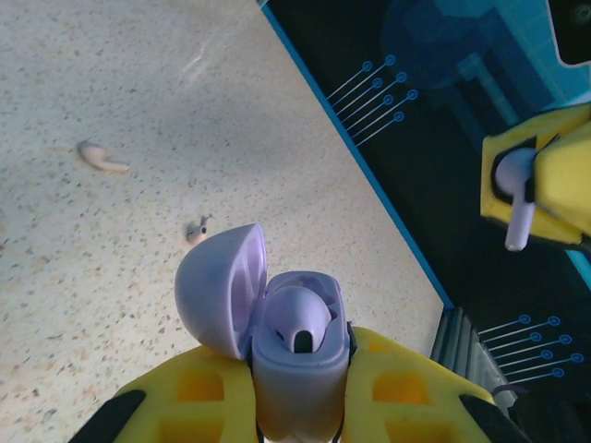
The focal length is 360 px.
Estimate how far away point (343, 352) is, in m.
0.070
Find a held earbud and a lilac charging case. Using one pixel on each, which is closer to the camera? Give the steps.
Held earbud: at (515, 198), depth ≈ 11.7 cm
Lilac charging case: at (297, 378), depth ≈ 6.6 cm
Compare the depths: 6.6 < 11.7
Answer: lilac charging case
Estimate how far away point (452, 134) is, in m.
0.623
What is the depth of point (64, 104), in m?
0.253
